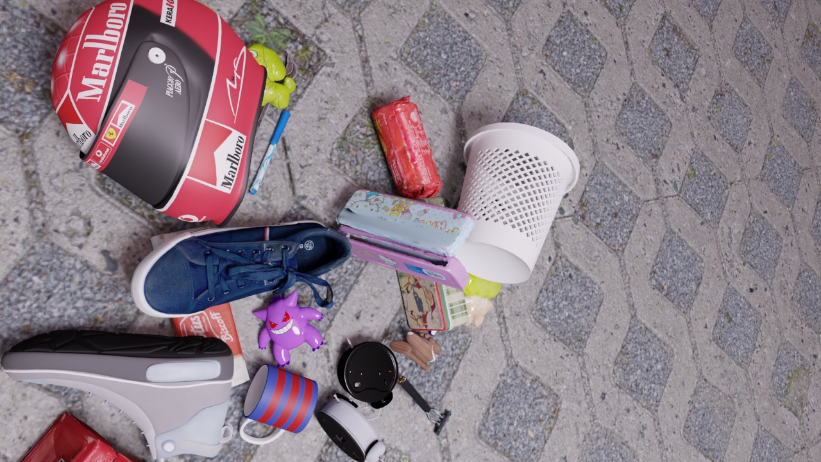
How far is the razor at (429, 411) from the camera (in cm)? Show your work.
Edges: (399, 376), (440, 433)
Physical size across the line of sight ≈ 11.0 cm
Size in pixels = sqrt((440 - 399)^2 + (433 - 376)^2) = 70 px
Focal length ≈ 590 px
Depth = focal length * physical size / size in pixels = 590 * 11.0 / 70 = 92.7 cm
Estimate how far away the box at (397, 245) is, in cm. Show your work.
Edges: (338, 214), (460, 250)
Physical size across the line of sight ≈ 18.5 cm
Size in pixels = sqrt((460 - 338)^2 + (250 - 214)^2) = 127 px
Depth = focal length * physical size / size in pixels = 590 * 18.5 / 127 = 85.9 cm
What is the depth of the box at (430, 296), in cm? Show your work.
Edges: (423, 199), (452, 329)
Physical size across the line of sight ≈ 20.9 cm
Size in pixels = sqrt((452 - 423)^2 + (329 - 199)^2) = 133 px
Depth = focal length * physical size / size in pixels = 590 * 20.9 / 133 = 92.7 cm
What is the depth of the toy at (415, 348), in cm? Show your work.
Edges: (389, 343), (430, 368)
Physical size across the line of sight ≈ 7.5 cm
Size in pixels = sqrt((430 - 389)^2 + (368 - 343)^2) = 48 px
Depth = focal length * physical size / size in pixels = 590 * 7.5 / 48 = 92.2 cm
